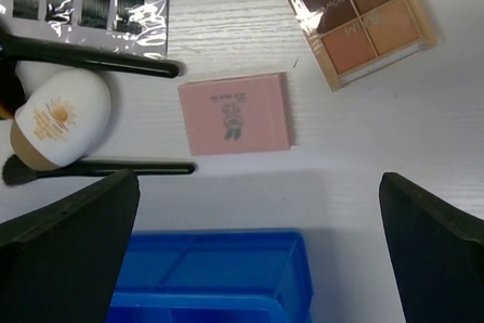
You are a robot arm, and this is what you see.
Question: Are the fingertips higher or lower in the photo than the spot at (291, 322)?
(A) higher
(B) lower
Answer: A

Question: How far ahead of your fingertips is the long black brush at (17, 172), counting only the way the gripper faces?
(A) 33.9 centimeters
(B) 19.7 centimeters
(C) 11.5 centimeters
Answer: C

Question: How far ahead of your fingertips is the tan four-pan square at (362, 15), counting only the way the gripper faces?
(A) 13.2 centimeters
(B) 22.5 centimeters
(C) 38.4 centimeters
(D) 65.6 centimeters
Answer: A

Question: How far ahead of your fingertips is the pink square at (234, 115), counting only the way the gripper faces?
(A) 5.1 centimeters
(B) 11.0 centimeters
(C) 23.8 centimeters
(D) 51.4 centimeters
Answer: B

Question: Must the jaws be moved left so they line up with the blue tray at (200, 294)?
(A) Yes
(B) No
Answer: A

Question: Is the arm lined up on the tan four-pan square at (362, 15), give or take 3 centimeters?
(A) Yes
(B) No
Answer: B

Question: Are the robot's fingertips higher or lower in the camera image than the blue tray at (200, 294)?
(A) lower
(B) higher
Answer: B

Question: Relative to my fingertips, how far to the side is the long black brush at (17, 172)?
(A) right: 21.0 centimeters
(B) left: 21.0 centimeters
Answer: B

